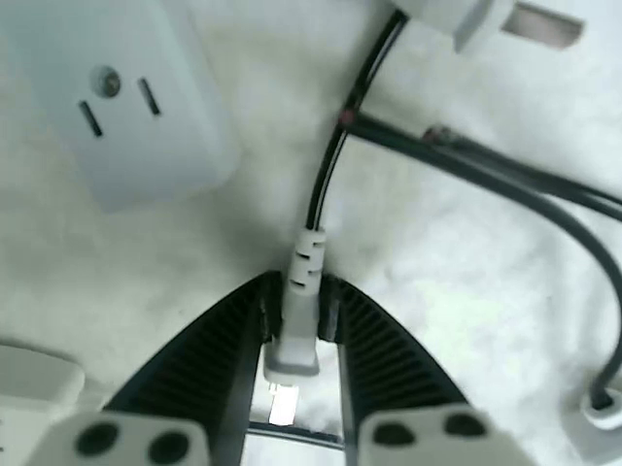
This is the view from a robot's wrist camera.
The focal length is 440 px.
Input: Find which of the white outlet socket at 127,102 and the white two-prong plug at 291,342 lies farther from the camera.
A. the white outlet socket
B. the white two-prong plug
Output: B.
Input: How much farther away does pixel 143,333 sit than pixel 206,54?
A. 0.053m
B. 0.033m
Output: B.
